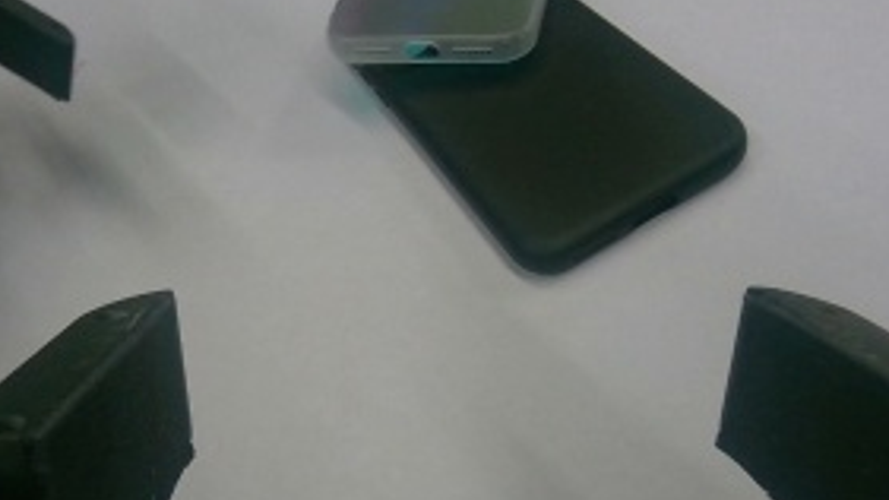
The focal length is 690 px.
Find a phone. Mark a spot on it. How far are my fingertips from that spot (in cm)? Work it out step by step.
Where the fingertips would meet: at (461, 381), depth ≈ 11.2 cm
Phone: at (419, 11), depth ≈ 23.9 cm
Ahead = object depth − fingertip depth = 23.9 − 11.2 = 12.7 cm
Right of the fingertips ≈ -0.5 cm
Down from the fingertips ≈ -12.2 cm
Distance = √(ahead² + right² + down²) = √(12.7² + (-0.5)² + (-12.2)²) = 17.6 cm
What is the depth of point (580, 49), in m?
0.228
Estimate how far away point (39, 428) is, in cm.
6.5
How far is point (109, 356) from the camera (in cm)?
7.9
